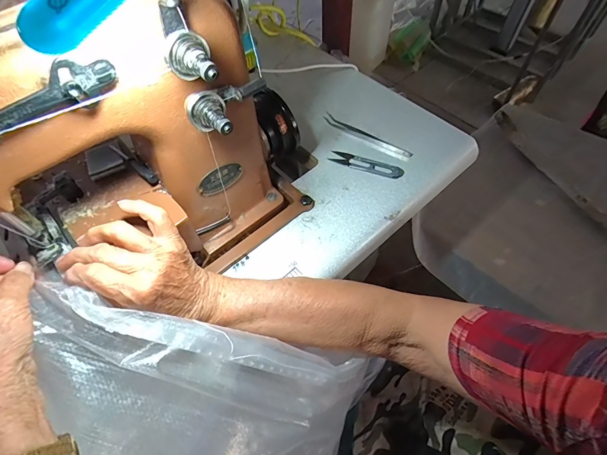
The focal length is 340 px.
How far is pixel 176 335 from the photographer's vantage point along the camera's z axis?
0.937 ft

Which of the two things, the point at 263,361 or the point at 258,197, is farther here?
the point at 258,197

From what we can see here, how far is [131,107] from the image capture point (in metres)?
0.25

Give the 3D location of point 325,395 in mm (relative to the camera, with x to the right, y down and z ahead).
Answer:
(22, 172, 342)

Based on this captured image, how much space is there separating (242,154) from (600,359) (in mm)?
336

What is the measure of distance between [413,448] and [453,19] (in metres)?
2.44

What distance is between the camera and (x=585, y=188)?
721 mm

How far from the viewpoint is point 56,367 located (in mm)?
273

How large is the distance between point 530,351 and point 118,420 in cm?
32.4

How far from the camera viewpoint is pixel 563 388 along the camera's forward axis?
21.5 cm

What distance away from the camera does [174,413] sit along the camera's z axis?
0.939 feet

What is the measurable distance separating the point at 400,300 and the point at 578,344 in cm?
14.6

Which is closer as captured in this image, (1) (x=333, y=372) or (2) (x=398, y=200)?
(1) (x=333, y=372)

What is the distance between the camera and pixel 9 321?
241 mm

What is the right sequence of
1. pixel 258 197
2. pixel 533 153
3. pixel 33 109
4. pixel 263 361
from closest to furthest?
pixel 33 109
pixel 263 361
pixel 258 197
pixel 533 153

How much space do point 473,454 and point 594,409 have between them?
11.82 inches

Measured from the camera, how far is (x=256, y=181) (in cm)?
40.6

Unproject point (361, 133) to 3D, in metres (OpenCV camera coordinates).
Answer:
(0.088, -0.142, 0.505)

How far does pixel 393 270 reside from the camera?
3.381ft

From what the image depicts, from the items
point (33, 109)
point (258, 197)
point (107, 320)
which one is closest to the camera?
point (33, 109)

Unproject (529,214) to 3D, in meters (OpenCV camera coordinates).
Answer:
(0.428, -0.026, 0.635)

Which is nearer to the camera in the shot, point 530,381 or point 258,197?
point 530,381

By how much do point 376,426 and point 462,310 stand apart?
31.7 cm
